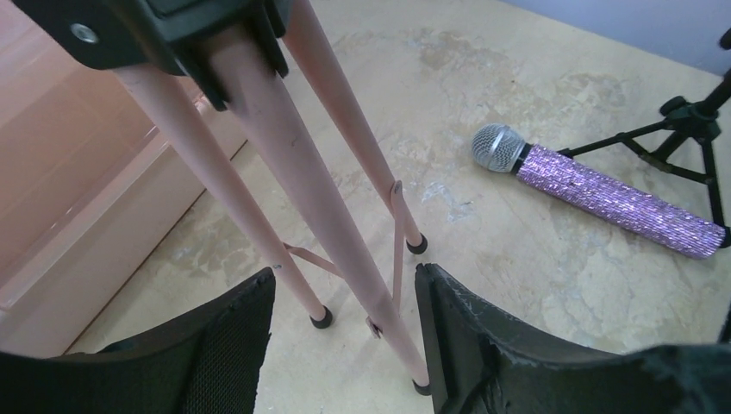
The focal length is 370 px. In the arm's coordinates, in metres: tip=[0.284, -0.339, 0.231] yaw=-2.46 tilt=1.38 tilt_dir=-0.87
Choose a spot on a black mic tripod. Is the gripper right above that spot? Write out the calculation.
Black mic tripod: pixel (689, 120)
Spot straight below the gripper: (384, 364)
Offset right in the picture ≈ 0.287 m
Offset up in the picture ≈ 0.187 m
Picture right, in the arm's axes = (cos(yaw), sin(yaw)) = (cos(-2.46), sin(-2.46)) = (-0.777, -0.630)
Picture up, in the arm's axes = (-sin(yaw), cos(yaw)) = (0.630, -0.777)
Move = offset right × picture right + offset up × picture up = 0.287 × (-0.777, -0.630) + 0.187 × (0.630, -0.777) = (-0.105, -0.326) m
Goal = tip + move = (0.284, -0.339) + (-0.105, -0.326) = (0.179, -0.665) m
Length of the move = √((-0.105)² + (-0.326)²) = 0.342 m
Lined up (within 0.02 m)? 0.342 ≥ 0.02, so no
